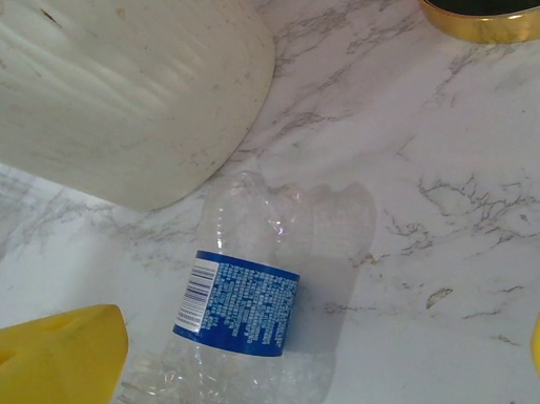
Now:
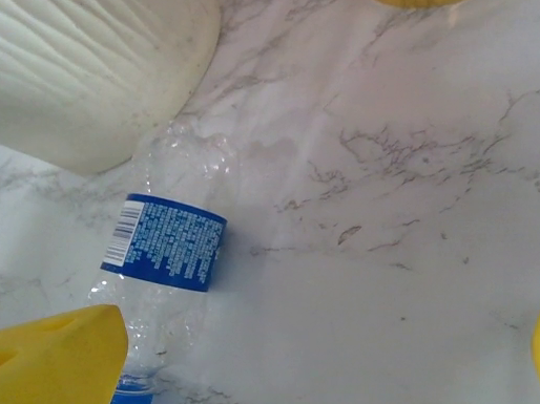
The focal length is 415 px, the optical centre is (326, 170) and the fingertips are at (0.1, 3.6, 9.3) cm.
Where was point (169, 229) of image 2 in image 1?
[246, 292]
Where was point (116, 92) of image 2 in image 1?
[176, 134]
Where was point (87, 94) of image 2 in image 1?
[148, 137]
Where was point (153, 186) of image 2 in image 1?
[226, 243]
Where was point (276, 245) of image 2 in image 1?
[354, 303]
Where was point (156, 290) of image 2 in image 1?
[233, 358]
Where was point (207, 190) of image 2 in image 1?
[282, 247]
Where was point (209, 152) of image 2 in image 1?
[282, 204]
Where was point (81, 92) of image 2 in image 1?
[142, 135]
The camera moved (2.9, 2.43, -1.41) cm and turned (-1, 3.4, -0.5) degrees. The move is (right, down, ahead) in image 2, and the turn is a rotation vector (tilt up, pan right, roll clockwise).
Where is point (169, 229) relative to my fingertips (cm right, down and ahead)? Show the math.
Match in image 1: (246, 292)
Lens distortion: small
Without the rotation = (246, 292) rotated by (1, -3.4, 0.5) degrees = (220, 285)
Shift in y = 285 - 229 = 56 px
Pixels from centre = 285 - 170 = 115 px
Depth = (focal length × move down - pixels from centre × move ahead) / shift = (415 × 2.43 - 115 × (-1.41)) / 56 = (1008.45 - (-162.15)) / 56 = 1170.6 / 56 = 20.9 cm
Right of the camera = (x - centre x) × depth / focal length = (169 - 326) × 20.9 / 415 = -7.9 cm
Down from the camera = (y - centre y) × depth / focal length = (229 - 170) × 20.9 / 415 = 3.0 cm
Offset = (right, down, depth) - fingertips = (-7.9, 3.0, 20.9) - (0.1, 3.6, 9.3) = (-8.0, -0.6, 11.6) cm
Is that point where the fingertips would close? no
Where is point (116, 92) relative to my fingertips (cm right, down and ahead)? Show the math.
Match in image 1: (176, 134)
Lens distortion: small
Without the rotation = (176, 134) rotated by (1, -3.4, 0.5) degrees = (148, 124)
Shift in x = 148 - 116 = 32 px
Pixels from centre = 148 - 326 = -178 px
Depth = (focal length × move right - pixels from centre × move ahead) / shift = (415 × 2.9 - (-178) × (-1.41)) / 32 = (1203.5 - 250.98) / 32 = 952.52 / 32 = 29.8 cm
Right of the camera ≈ -15.3 cm
Down from the camera ≈ -5.6 cm
Offset = (right, down, depth) - fingertips = (-15.3, -5.6, 29.8) - (0.1, 3.6, 9.3) = (-15.4, -9.2, 20.5) cm
Is that point where the fingertips would close? no
